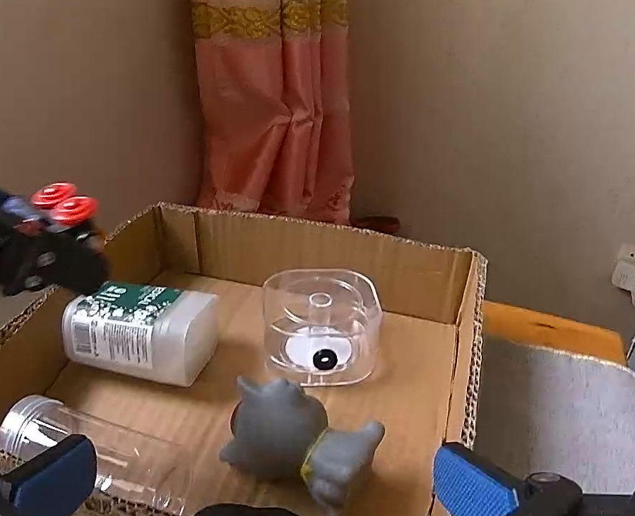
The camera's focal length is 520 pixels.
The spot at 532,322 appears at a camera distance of four hundred seven millimetres.
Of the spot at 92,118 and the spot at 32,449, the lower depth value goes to the spot at 32,449.
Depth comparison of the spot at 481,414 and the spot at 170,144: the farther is the spot at 170,144.
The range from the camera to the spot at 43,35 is five hundred six millimetres.
